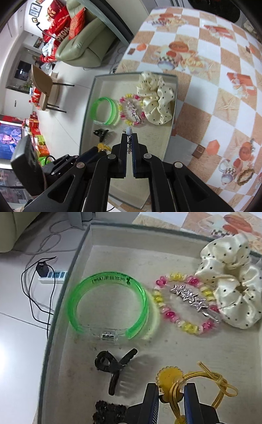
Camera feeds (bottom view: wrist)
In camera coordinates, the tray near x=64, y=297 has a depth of 17.7 centimetres.
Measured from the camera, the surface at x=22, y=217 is 72.7 centimetres away.
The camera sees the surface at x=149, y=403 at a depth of 9.4 centimetres.
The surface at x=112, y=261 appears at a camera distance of 22.6 centimetres.
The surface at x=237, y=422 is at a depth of 15.5 centimetres.
